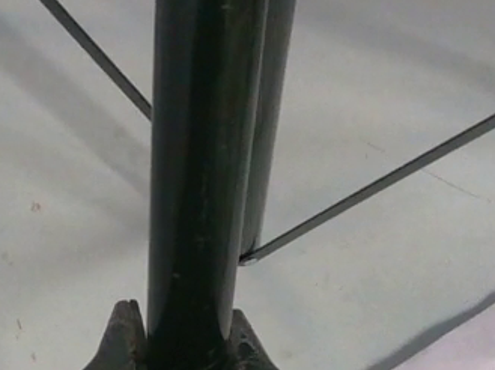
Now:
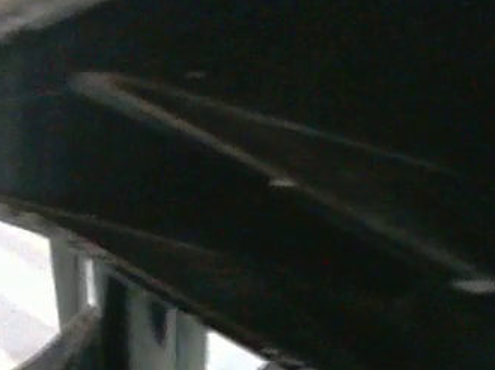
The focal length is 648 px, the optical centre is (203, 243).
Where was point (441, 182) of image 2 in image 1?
out of view
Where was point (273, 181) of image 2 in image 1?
moved
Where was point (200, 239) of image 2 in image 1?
moved
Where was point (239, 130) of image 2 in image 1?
moved
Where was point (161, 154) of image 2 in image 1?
moved
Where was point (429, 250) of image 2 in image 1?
out of view
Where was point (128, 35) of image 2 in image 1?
moved
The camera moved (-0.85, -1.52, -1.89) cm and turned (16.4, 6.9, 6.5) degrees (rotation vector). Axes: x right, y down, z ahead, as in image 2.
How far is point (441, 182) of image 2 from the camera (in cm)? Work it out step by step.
Match in image 1: out of view, so can't triangulate
Estimated depth ≈ 6.0 cm
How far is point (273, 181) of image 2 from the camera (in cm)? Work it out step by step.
Match in image 1: it moved, so can't triangulate
Estimated depth ≈ 6.3 cm
